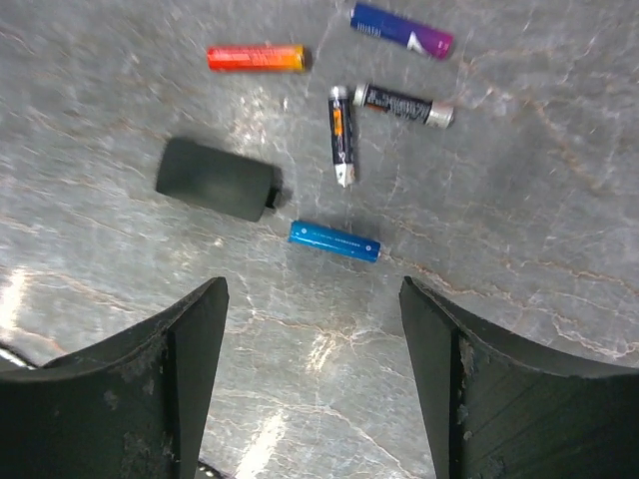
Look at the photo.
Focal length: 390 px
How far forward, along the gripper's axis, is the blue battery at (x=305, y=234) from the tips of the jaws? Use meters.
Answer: 0.037
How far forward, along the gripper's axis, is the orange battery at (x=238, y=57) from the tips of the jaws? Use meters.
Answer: 0.088
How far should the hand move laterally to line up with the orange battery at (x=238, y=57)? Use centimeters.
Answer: left 3.1
